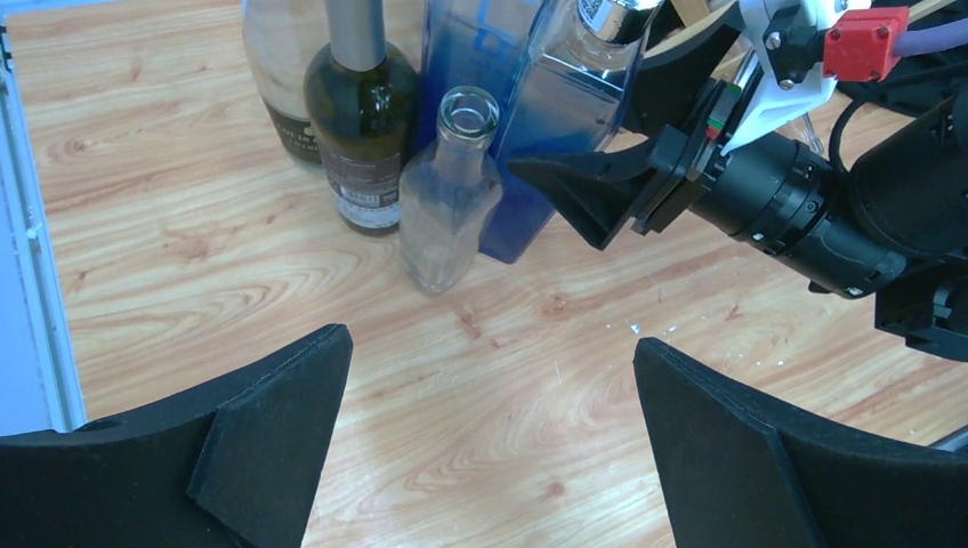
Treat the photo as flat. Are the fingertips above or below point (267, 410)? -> above
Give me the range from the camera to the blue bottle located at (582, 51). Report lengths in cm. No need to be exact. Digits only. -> 22
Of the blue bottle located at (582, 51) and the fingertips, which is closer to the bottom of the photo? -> the fingertips
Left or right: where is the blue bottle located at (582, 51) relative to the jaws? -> right
